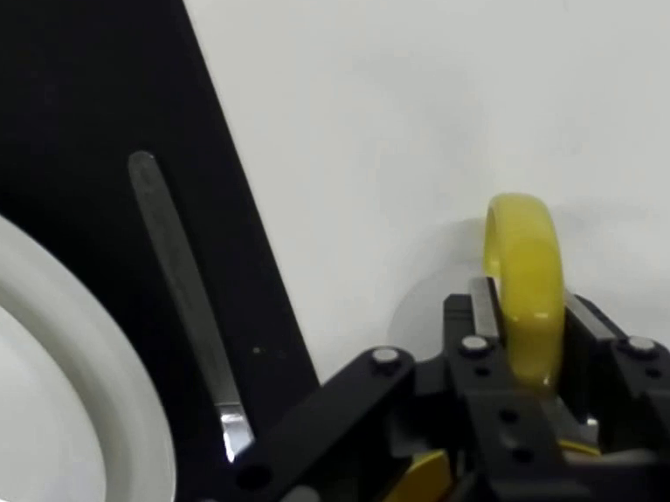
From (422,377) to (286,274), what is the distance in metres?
0.126

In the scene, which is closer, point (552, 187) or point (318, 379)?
point (552, 187)

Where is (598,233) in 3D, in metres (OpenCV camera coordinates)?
(0.098, -0.007, 0.214)

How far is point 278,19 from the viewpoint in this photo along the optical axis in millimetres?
204

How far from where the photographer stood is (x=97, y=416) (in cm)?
25.7

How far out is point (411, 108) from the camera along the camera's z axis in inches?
8.18

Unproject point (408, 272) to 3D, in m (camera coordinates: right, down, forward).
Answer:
(0.029, 0.009, 0.233)

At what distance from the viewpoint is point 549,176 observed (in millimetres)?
209

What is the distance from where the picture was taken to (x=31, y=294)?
0.238 metres

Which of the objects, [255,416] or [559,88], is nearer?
[559,88]

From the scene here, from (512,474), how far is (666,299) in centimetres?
17.4

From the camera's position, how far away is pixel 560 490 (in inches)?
2.99

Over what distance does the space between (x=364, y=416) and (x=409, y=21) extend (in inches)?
5.56

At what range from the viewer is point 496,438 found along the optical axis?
0.087 m

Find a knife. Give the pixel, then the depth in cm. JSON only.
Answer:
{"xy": [186, 271], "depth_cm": 24.8}

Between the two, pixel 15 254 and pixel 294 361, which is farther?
pixel 294 361

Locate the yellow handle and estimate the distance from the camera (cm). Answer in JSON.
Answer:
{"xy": [529, 258], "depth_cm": 15.1}

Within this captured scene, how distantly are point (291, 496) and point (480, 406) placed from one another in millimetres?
32

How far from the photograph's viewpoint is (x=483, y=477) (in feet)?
0.267
